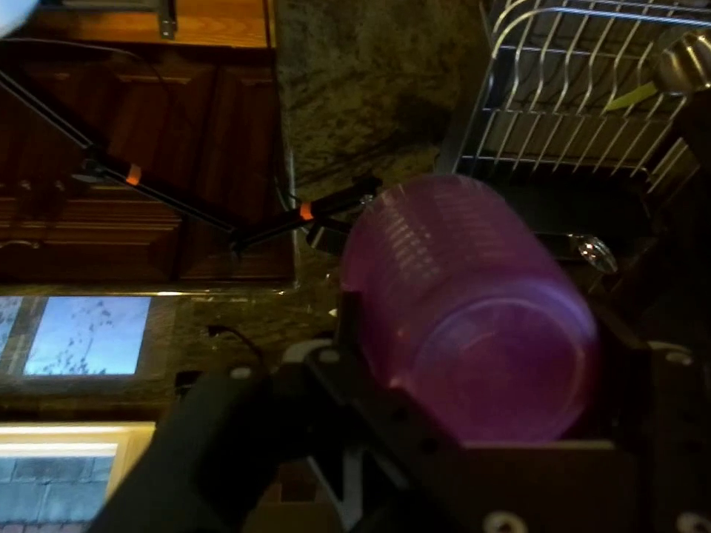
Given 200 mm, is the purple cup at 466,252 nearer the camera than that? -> Yep
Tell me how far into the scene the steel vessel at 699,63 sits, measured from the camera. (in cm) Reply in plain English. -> Looking through the camera, the steel vessel at 699,63 is about 58.8 cm away.
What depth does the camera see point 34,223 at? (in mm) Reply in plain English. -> Point 34,223 sits 1304 mm from the camera.
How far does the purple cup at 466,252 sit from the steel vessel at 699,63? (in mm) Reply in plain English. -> The segment joining the steel vessel at 699,63 and the purple cup at 466,252 has a length of 606 mm.
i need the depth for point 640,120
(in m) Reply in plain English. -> Point 640,120 has a depth from the camera of 0.698 m.
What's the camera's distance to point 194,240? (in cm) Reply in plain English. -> Point 194,240 appears at a camera distance of 130.1 cm.
